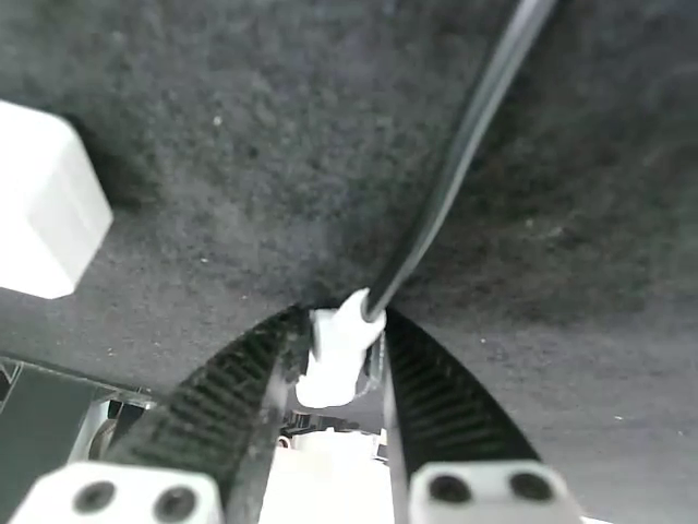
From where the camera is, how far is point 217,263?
112 millimetres

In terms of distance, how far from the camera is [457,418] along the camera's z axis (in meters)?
0.09

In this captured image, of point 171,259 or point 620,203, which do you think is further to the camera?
point 171,259

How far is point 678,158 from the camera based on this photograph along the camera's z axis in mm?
64

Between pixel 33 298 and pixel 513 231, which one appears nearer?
pixel 513 231

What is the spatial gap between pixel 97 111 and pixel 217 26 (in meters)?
0.03

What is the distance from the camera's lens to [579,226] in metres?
0.08

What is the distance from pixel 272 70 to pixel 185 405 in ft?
0.21

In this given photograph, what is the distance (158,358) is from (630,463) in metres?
0.19

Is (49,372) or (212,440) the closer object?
(212,440)

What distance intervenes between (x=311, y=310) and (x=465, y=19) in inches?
3.20

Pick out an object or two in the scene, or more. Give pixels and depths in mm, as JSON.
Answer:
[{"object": "plug", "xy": [336, 355], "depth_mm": 119}]

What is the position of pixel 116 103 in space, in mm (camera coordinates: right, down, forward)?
(-34, -23, 74)

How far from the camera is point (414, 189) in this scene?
0.08 metres

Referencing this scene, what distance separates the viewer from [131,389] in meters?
0.23

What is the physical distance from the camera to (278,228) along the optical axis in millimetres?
95

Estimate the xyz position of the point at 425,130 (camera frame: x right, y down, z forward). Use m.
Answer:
(0.011, -0.017, 0.068)

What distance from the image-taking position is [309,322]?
0.398 feet
